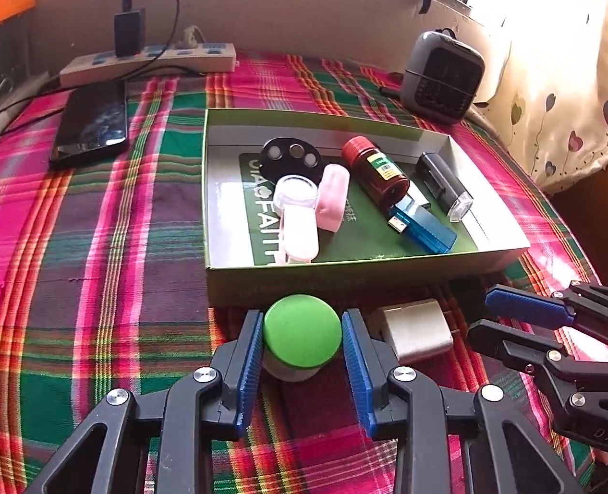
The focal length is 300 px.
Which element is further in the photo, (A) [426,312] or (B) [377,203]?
(B) [377,203]

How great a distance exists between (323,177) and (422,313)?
4.09 inches

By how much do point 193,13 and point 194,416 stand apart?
518 mm

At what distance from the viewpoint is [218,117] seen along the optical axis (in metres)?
0.205

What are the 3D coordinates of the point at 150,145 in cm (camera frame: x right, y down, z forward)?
(-12.6, -8.3, 20.9)

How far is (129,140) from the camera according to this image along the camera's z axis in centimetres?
21.2

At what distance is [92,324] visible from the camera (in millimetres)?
121

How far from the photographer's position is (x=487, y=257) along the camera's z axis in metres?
0.177

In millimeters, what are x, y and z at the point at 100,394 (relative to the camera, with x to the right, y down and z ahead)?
(-95, 70, 102)

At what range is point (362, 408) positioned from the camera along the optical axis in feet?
0.249

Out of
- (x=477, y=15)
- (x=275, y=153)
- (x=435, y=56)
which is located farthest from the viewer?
(x=477, y=15)

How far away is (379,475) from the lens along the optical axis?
109 mm

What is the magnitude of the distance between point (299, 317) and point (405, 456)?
0.066 meters

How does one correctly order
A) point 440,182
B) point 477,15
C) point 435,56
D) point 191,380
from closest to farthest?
point 191,380 < point 440,182 < point 435,56 < point 477,15

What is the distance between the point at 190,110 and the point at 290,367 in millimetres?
257

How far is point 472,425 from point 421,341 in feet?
0.244

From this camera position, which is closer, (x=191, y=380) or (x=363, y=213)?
(x=191, y=380)

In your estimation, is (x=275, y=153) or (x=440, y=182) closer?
(x=275, y=153)

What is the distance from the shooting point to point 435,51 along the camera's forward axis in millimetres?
307

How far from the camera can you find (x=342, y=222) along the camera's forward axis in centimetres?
20.1

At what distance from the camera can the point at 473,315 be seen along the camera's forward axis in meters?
0.181

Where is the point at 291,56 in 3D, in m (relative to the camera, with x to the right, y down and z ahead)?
(-0.020, -0.323, 0.427)

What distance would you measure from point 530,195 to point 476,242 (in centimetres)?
22.4
